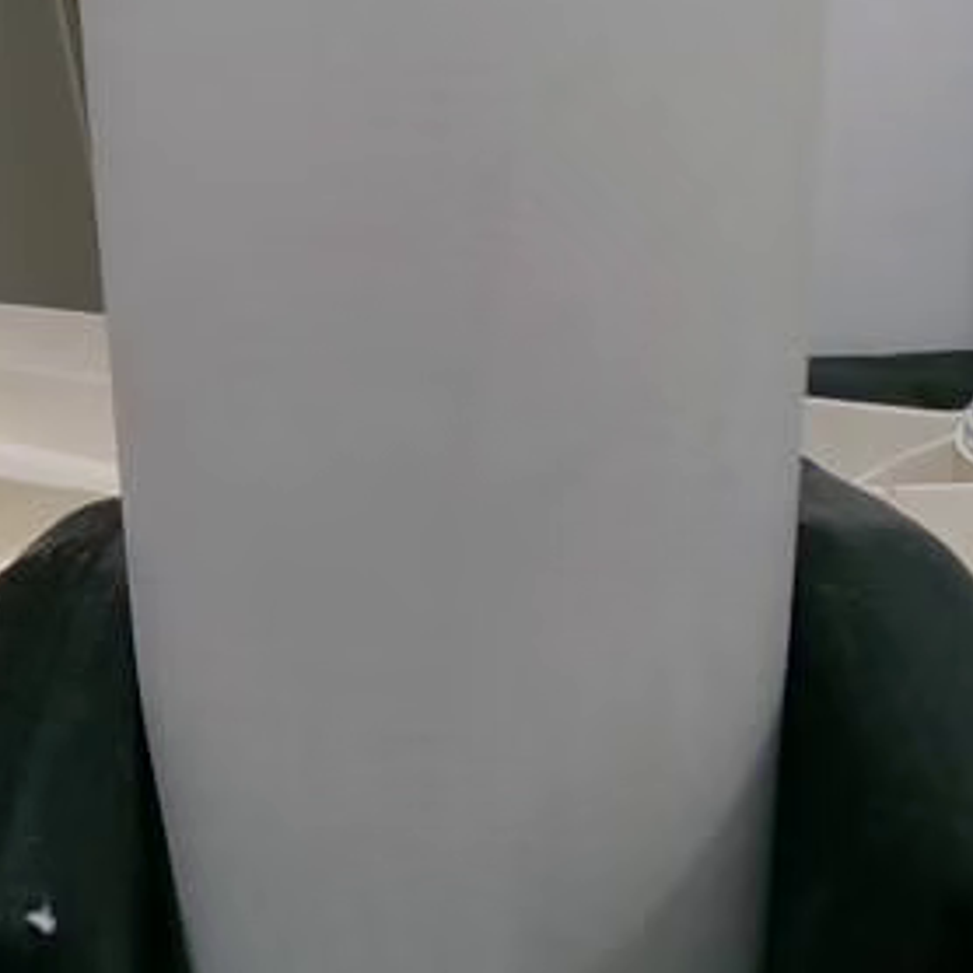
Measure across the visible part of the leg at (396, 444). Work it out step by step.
Physical span ~ 3.1 cm
Endpoints: (124, 444), (799, 444)
Span in the image = 799 - 124 = 675 px
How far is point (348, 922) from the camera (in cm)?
6.4
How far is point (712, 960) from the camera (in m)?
0.067
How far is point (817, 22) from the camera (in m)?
0.061
